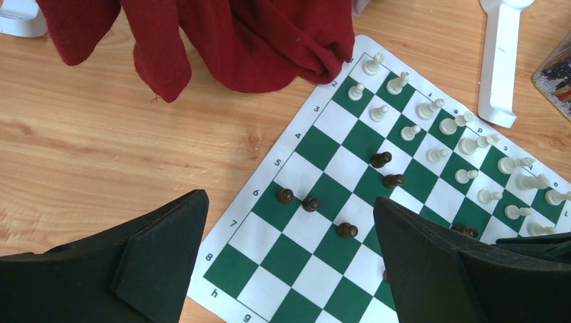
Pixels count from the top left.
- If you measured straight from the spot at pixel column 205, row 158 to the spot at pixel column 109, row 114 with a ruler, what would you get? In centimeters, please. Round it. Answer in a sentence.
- From the spot at pixel column 205, row 158 to the spot at pixel column 109, row 114 it is 10 centimeters.
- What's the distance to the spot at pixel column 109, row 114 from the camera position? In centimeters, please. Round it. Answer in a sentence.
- The spot at pixel column 109, row 114 appears at a camera distance of 28 centimeters.
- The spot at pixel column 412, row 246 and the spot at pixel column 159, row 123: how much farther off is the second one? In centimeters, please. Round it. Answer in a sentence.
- The additional distance from the camera to the spot at pixel column 159, row 123, beyond the spot at pixel column 412, row 246, is 19 centimeters.
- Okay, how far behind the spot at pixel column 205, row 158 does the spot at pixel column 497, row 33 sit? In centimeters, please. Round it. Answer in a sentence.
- With the spot at pixel column 205, row 158 set to zero depth, the spot at pixel column 497, row 33 sits at 6 centimeters.
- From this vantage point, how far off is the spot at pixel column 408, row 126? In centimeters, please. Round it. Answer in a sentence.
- The distance between the camera and the spot at pixel column 408, row 126 comes out to 32 centimeters.
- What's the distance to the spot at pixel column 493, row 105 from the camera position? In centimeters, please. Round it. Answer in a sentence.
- Measured from the camera, the spot at pixel column 493, row 105 is 33 centimeters away.
